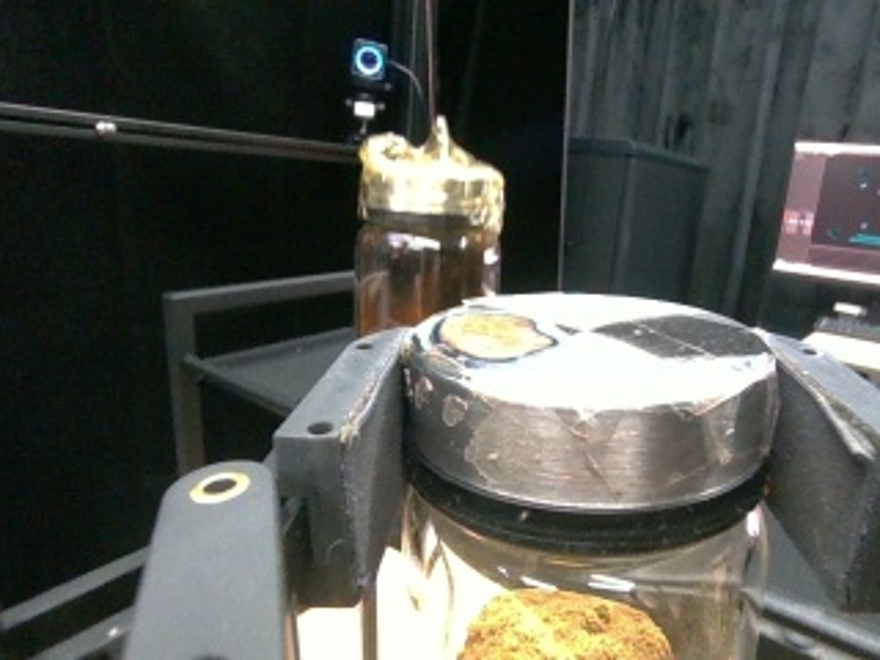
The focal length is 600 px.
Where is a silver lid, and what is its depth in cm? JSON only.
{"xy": [595, 400], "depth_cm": 7.1}
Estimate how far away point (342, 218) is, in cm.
139.7
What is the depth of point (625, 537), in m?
0.072
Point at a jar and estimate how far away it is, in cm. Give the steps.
Location: (427, 188)
Edges: (364, 226), (499, 226)
Size in the image = 499 - 364 = 135 px
Physical size: about 4.9 cm
Depth = focal length * physical size / size in the image = 600 * 4.9 / 135 = 21.8 cm
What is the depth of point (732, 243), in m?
2.035
